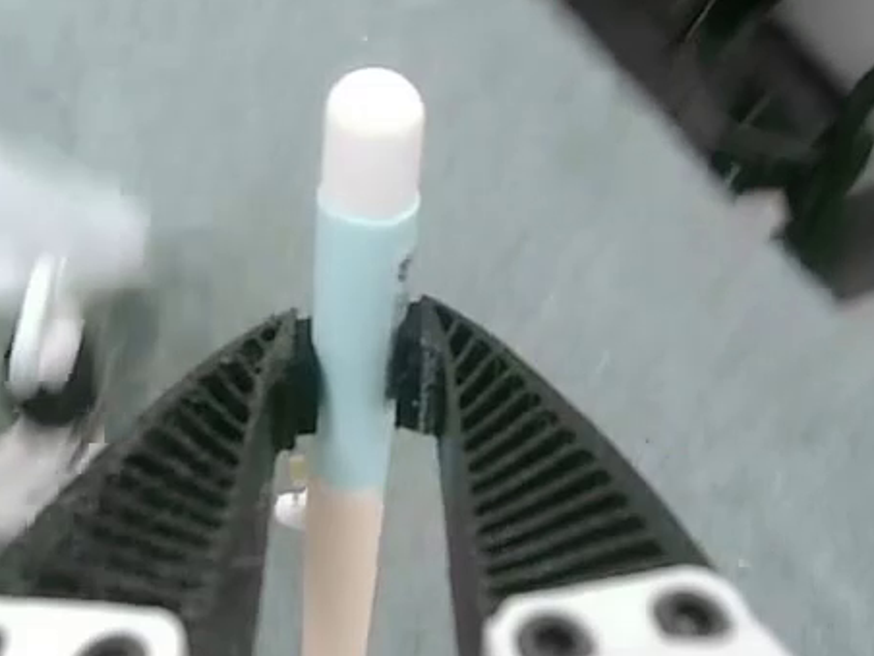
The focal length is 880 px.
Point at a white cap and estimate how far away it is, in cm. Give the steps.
Position in the image: (374, 142)
Opposite edges: (368, 221), (377, 69)
Size in the image = sqrt((377 - 368)^2 + (221 - 69)^2) = 152 px
True size: about 2.0 cm
Depth = focal length * true size / size in the image = 880 * 2.0 / 152 = 11.6 cm
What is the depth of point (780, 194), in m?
1.55
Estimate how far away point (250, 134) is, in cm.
40.4
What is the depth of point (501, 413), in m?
0.11
